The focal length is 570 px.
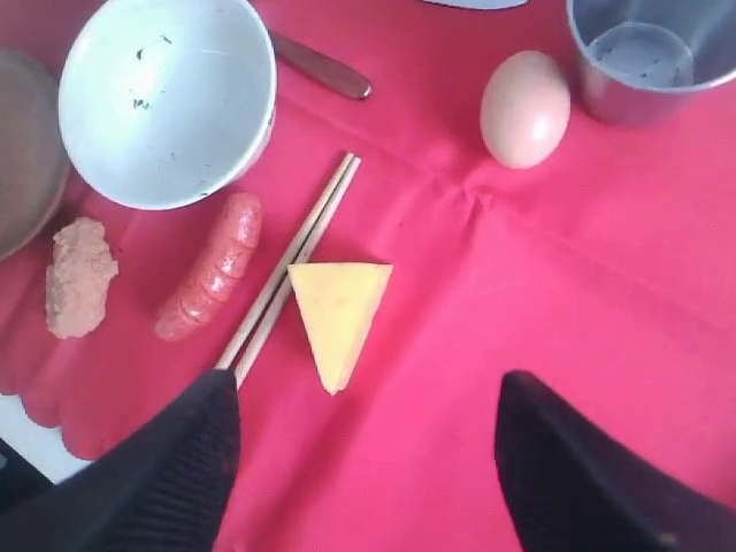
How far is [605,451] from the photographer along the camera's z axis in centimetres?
8.5

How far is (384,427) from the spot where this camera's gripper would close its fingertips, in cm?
19.7

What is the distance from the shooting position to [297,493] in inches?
12.38

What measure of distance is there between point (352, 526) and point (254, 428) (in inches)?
2.96

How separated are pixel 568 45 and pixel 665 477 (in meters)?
0.274

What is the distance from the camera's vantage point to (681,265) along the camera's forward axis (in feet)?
0.913

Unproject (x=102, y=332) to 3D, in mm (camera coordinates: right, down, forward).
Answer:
(-163, 49, 353)

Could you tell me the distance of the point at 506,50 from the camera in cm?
31.1

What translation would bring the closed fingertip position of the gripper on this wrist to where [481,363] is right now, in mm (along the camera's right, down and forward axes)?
(61, 26, 178)

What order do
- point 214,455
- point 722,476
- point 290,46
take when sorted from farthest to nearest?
point 290,46 → point 722,476 → point 214,455

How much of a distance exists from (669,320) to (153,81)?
319 mm

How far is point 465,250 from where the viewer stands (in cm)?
30.4

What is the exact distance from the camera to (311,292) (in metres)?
0.289

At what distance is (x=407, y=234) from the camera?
31.3 cm

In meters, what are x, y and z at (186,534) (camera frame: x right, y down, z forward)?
(-0.028, 0.044, 0.090)

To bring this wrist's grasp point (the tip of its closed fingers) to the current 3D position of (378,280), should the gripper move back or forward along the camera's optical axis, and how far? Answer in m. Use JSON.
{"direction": "forward", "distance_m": 0.174}

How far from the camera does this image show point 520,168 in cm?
30.1

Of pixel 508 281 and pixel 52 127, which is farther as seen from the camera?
pixel 52 127

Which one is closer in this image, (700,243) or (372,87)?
(700,243)

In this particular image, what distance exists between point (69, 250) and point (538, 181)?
0.273 meters

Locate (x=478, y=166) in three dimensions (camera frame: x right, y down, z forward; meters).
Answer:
(0.061, -0.047, 0.307)

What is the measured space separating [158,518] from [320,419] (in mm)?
246

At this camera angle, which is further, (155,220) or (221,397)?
(155,220)

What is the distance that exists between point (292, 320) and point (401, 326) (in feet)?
0.210

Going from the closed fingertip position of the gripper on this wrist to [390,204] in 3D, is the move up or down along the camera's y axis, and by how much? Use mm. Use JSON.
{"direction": "up", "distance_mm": 60}

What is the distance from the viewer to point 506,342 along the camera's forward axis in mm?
296

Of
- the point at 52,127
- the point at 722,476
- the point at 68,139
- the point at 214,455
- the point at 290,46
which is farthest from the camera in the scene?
the point at 52,127
